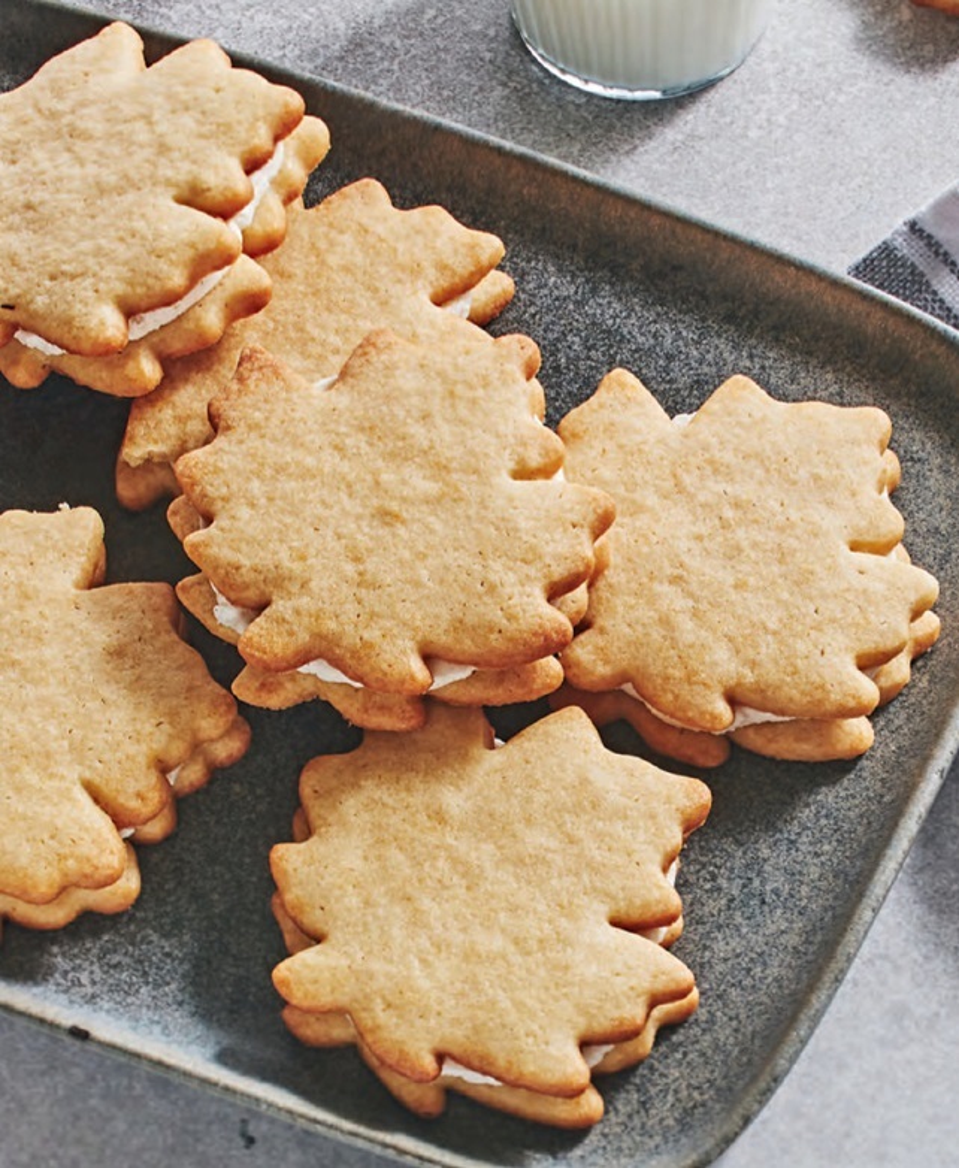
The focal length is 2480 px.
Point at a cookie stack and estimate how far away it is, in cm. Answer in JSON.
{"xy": [389, 529], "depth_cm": 40.6}
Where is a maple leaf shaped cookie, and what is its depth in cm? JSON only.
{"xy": [486, 908], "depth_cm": 40.0}
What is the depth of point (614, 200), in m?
0.457
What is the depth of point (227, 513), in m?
0.410
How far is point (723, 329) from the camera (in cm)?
45.6
